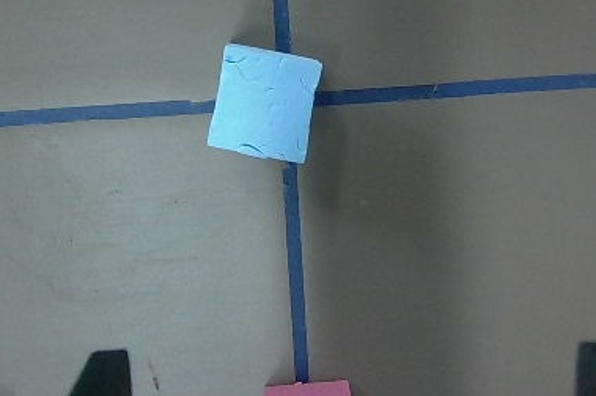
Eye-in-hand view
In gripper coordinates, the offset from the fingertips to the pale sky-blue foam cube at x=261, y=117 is 32 mm to the left, 17 mm up and 272 mm forward.
